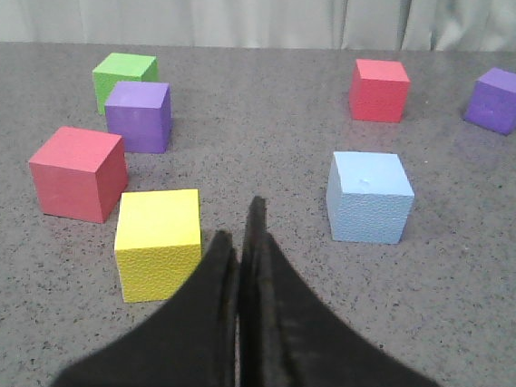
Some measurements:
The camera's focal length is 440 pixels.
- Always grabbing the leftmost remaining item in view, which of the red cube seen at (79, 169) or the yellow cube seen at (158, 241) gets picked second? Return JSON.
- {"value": "the yellow cube"}
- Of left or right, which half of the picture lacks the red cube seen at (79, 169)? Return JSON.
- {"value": "right"}
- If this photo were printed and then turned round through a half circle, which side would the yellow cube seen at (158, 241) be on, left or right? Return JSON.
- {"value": "right"}
